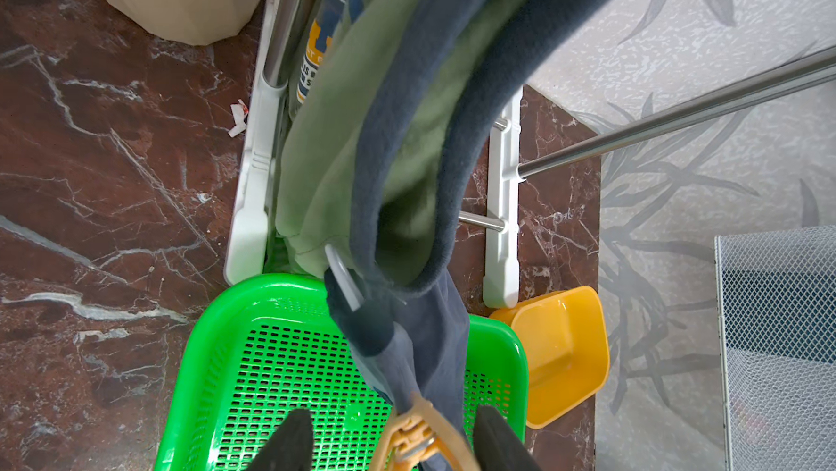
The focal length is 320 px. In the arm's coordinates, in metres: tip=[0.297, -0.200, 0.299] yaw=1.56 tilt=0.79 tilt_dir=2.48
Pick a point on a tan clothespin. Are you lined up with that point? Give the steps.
Tan clothespin: pixel (413, 452)
Going straight down, the gripper lands at: (255, 328)
Error right in the image ≈ 0.011 m
Error up in the image ≈ -0.012 m
Image right, in the arm's axes = (cos(yaw), sin(yaw)) = (cos(1.56), sin(1.56)) = (0.011, 1.000)
Image up, in the arm's axes = (-sin(yaw), cos(yaw)) = (-1.000, 0.011)
Move = error right × image right + error up × image up = 0.011 × (0.011, 1.000) + (-0.012) × (-1.000, 0.011) = (0.012, 0.011) m
Goal = tip + move = (0.297, -0.200) + (0.012, 0.011) = (0.309, -0.189) m
Distance to move = √(0.012² + 0.011²) = 0.016 m
Lined up (within 0.02 m)? 0.016 < 0.02, so yes
